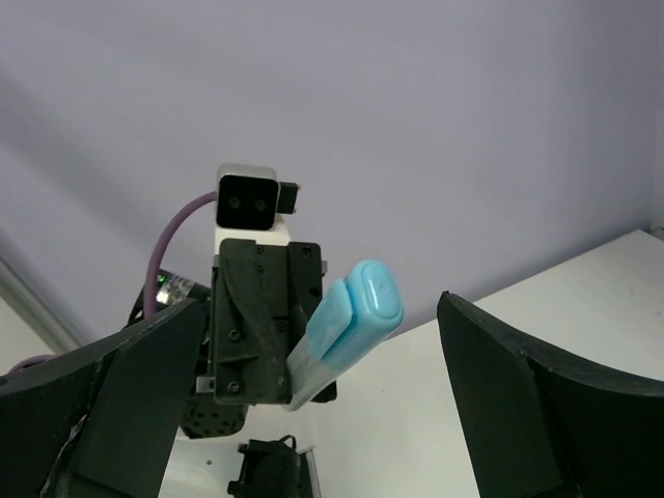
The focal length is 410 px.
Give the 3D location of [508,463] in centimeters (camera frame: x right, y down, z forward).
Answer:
(3.9, 4.7, 9.1)

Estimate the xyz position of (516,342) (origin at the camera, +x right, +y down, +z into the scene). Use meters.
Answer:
(0.043, 0.022, 0.097)

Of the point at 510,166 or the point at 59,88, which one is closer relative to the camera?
the point at 59,88

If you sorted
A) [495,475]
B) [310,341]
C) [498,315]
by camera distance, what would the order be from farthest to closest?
[498,315] → [310,341] → [495,475]

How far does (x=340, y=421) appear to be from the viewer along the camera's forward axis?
0.651m

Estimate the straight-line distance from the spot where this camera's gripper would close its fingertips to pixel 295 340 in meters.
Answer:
0.083

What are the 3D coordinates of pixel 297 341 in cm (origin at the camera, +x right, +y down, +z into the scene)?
(-2.0, 4.9, 22.3)

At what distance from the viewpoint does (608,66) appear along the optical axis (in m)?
0.638

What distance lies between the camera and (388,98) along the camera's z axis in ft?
1.929

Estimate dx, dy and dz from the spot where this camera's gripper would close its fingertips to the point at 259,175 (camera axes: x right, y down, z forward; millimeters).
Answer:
(-46, -71, 132)

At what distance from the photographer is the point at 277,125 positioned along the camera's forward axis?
55.8 cm

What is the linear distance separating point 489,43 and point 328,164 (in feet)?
0.950

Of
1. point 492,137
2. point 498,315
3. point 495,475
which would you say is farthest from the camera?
point 498,315

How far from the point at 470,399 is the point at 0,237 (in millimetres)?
648

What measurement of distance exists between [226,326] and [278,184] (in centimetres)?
10.8

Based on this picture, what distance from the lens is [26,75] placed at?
466 mm

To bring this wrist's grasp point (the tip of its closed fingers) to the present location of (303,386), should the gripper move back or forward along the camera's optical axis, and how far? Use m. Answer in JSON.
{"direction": "forward", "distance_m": 0.021}

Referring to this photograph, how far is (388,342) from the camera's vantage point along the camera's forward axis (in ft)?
2.493

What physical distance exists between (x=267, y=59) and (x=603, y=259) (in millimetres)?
668

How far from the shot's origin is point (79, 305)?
616mm

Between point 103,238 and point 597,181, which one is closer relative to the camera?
point 103,238

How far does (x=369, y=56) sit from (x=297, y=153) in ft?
0.535

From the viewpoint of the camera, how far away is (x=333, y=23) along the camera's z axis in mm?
515

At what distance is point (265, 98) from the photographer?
536 mm

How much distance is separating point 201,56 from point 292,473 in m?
0.510

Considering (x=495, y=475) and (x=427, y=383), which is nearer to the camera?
(x=495, y=475)

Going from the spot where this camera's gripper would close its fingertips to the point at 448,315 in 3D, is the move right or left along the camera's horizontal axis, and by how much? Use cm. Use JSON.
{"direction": "right", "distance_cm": 4.4}
